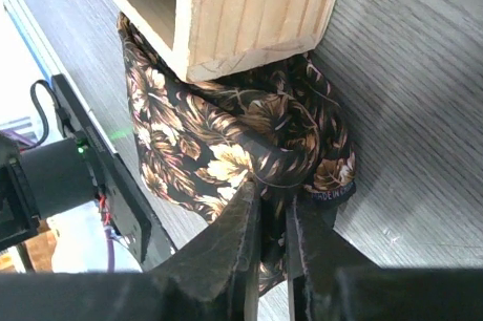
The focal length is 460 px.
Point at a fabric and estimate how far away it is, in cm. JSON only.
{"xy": [228, 129], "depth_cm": 12.8}
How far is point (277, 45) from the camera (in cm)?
12.9
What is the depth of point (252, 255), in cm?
9.6
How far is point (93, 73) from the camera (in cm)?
36.2
